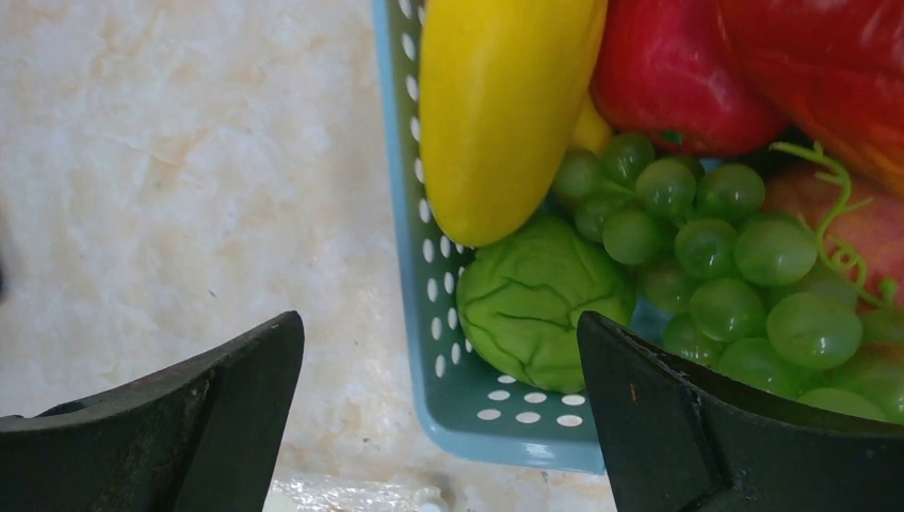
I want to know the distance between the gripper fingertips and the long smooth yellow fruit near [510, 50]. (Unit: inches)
About 3.3 in.

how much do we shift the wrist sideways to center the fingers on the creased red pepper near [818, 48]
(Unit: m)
Right by 0.081 m.

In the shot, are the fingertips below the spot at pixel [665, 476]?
No.

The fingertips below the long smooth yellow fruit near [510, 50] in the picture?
Yes.

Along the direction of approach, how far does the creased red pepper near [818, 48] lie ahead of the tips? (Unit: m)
About 0.015 m.

